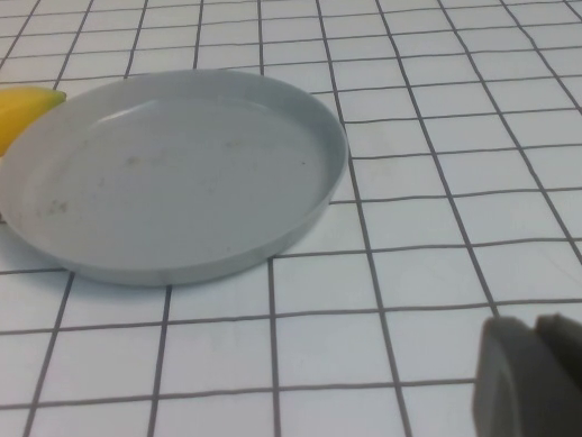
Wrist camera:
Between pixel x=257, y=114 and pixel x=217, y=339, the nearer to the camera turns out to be pixel x=217, y=339.
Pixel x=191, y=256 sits 33.4 centimetres from the camera.
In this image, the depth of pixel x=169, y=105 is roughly 45.3 centimetres.
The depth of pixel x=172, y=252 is 33.8 centimetres.
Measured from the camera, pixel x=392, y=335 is 29.2 centimetres away.
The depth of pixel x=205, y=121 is 43.7 centimetres.
